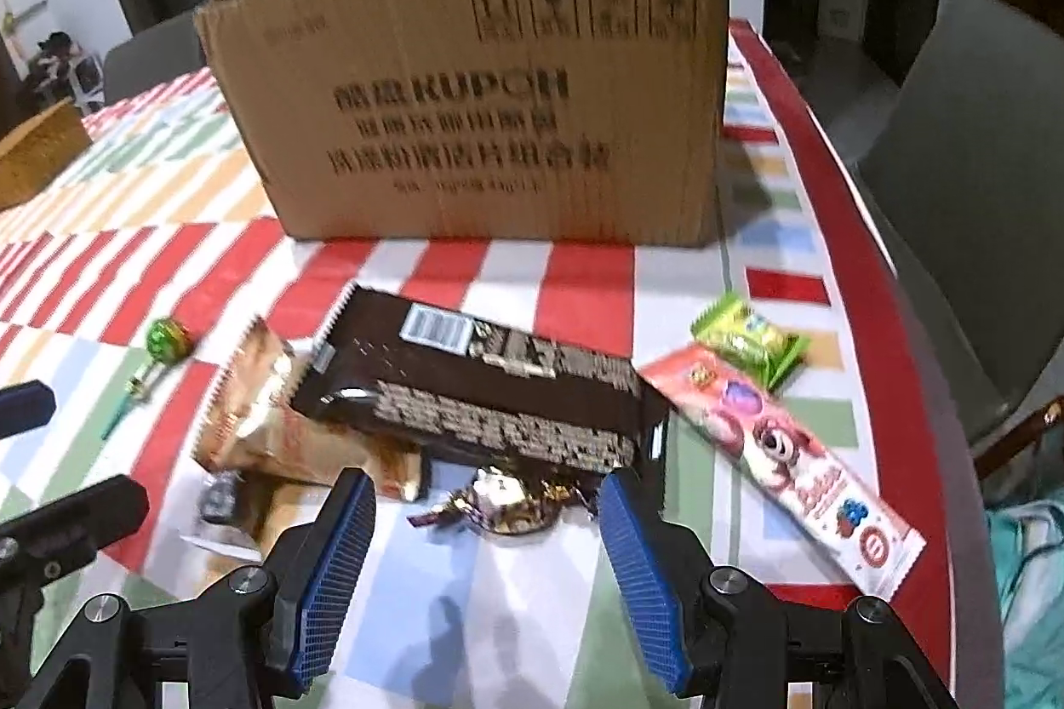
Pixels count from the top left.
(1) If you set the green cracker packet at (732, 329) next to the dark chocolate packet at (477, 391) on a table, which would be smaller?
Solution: green cracker packet
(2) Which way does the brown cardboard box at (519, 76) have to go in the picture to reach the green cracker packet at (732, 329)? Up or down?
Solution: down
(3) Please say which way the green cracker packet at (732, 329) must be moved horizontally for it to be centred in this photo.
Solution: left
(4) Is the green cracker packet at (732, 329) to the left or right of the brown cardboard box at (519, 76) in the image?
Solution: right
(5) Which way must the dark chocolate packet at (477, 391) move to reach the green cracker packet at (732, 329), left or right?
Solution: right
